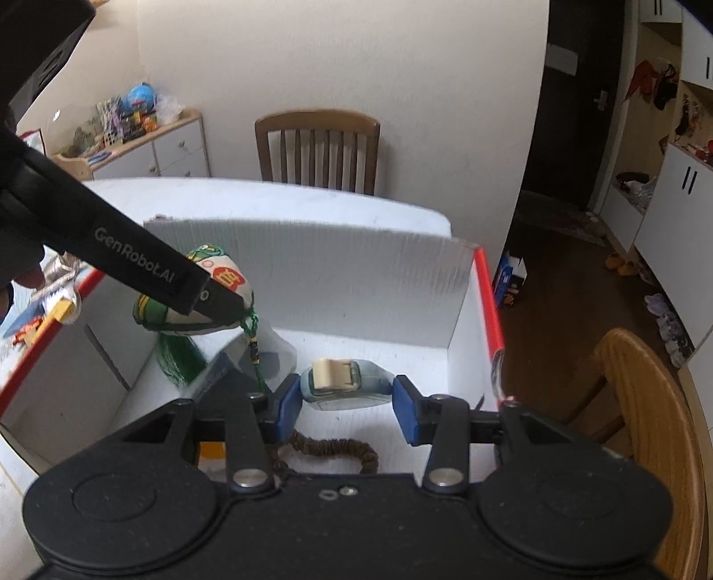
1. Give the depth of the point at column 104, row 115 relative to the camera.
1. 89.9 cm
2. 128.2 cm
1.
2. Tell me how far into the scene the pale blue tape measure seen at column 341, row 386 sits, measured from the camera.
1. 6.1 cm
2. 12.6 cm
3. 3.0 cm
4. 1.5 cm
2.
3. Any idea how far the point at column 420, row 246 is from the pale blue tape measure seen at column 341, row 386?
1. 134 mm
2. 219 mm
1.
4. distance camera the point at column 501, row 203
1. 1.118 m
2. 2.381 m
1.
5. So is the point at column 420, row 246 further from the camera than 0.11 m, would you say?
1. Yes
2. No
1.
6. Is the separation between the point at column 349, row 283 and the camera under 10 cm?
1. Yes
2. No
2.
